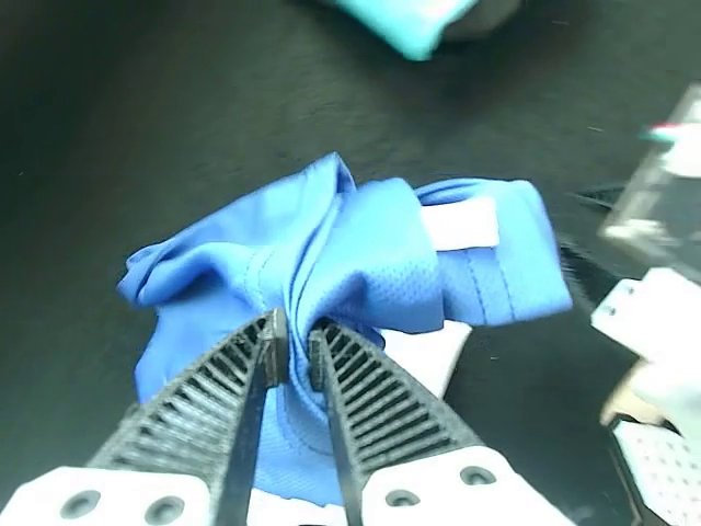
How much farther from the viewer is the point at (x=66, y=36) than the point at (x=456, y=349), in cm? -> 10.6cm.
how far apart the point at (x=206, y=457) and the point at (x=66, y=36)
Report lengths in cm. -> 45.6cm.
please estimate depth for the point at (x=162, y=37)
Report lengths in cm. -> 40.9cm.
